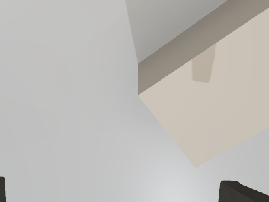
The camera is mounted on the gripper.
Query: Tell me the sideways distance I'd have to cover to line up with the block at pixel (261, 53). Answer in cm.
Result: 6.5 cm to the right
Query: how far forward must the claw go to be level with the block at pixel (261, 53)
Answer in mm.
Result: 23 mm
